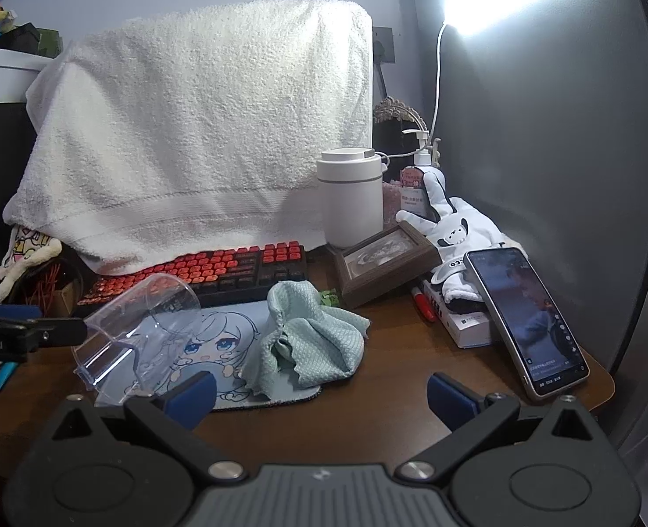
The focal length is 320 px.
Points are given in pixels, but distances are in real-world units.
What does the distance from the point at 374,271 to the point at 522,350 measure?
0.593ft

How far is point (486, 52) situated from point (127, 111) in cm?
53.2

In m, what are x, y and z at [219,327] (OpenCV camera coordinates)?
(-0.116, 0.069, 0.344)

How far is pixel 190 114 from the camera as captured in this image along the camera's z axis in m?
0.43

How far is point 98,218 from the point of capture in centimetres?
41.1

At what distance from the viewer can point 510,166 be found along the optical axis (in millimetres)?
392

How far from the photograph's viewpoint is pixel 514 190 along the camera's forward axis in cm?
39.2

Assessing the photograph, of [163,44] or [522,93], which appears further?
[163,44]

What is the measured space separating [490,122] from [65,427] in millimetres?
537

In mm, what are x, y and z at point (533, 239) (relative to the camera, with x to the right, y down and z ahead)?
(272, -38, 364)

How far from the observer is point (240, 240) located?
1.709 feet

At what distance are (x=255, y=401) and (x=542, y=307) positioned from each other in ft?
0.88

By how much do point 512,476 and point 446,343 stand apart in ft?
0.86

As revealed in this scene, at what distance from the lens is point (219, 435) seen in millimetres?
208

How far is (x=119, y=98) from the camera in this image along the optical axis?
38.5cm

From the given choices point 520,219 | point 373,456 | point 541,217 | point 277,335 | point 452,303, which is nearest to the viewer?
point 373,456

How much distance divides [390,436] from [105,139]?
524 millimetres

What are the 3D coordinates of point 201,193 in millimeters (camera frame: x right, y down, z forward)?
(-188, -112, 476)

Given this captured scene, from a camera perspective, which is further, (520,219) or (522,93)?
(520,219)

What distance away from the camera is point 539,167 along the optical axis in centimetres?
33.0

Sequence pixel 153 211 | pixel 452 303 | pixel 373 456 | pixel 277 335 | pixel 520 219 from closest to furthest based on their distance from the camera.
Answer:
pixel 373 456 < pixel 277 335 < pixel 452 303 < pixel 520 219 < pixel 153 211

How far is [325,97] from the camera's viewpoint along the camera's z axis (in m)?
0.47

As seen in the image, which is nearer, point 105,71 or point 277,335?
point 277,335
